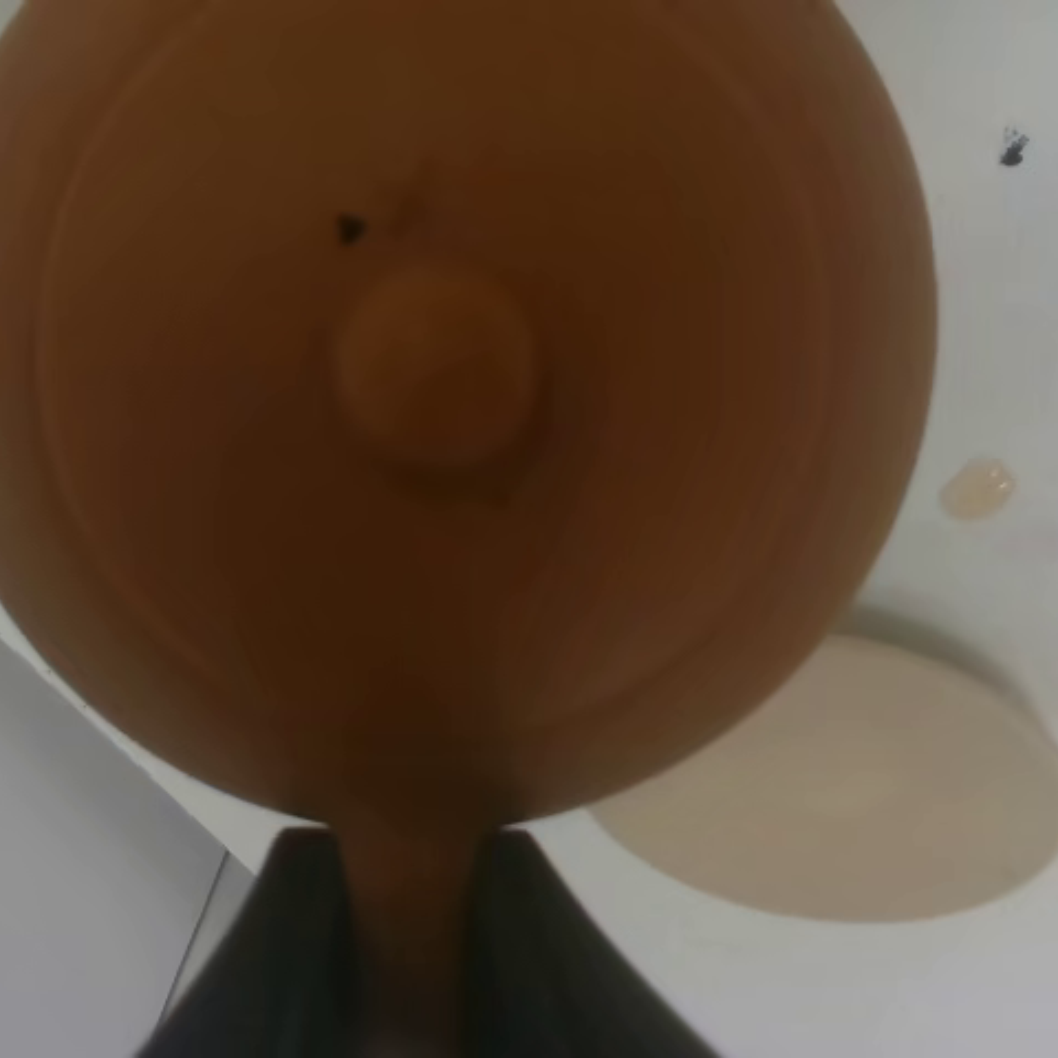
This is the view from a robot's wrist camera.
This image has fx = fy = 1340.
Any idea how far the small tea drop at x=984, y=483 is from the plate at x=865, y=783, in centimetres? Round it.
I'd say 8 cm.
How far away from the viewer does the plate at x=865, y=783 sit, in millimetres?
About 270 mm from the camera.
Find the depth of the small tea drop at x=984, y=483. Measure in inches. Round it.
Roughly 9 in from the viewpoint.
